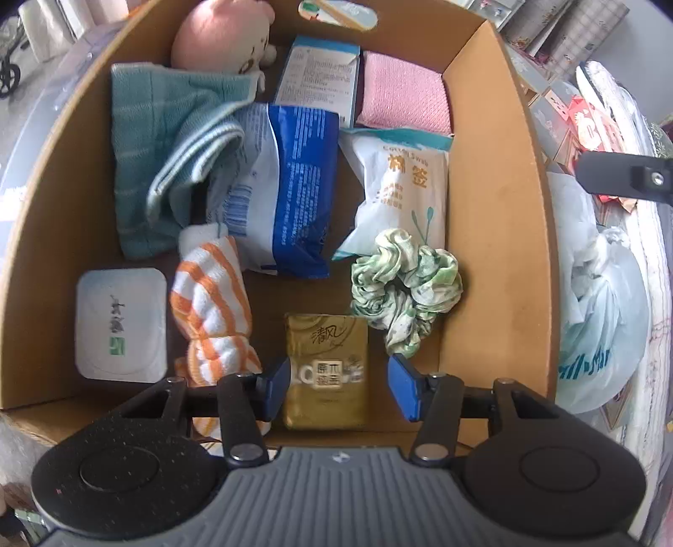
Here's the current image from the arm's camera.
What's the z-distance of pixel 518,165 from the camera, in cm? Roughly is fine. About 18 centimetres.
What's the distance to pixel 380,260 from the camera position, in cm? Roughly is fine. About 19 centimetres.
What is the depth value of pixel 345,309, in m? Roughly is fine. About 0.23 metres.
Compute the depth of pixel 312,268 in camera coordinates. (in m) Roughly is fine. About 0.21 metres.
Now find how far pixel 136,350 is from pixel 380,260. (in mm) About 153 millimetres.
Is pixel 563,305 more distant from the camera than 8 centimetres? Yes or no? Yes.
